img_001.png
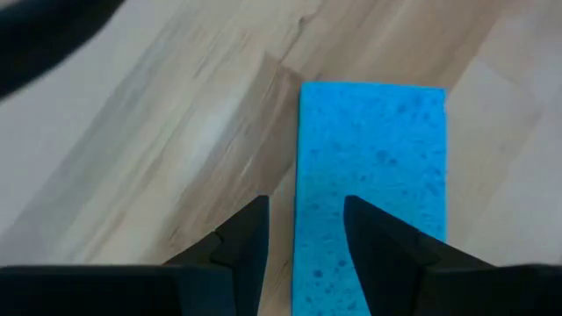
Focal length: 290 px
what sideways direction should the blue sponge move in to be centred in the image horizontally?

left

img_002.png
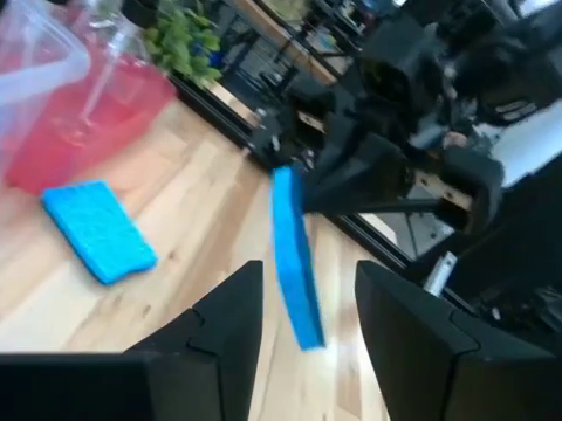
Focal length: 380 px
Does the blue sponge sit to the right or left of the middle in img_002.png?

left

